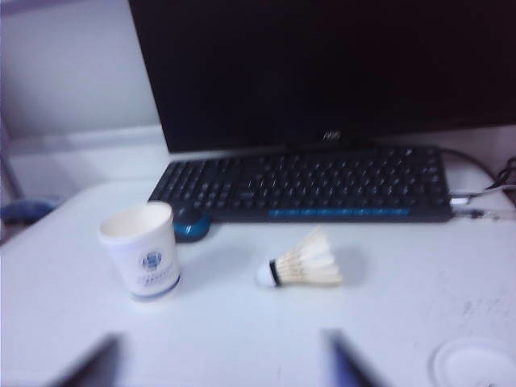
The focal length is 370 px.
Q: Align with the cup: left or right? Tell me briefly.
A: In the photo, the cup is found to the left of the gripper.
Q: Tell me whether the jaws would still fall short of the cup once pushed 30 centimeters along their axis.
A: Nope
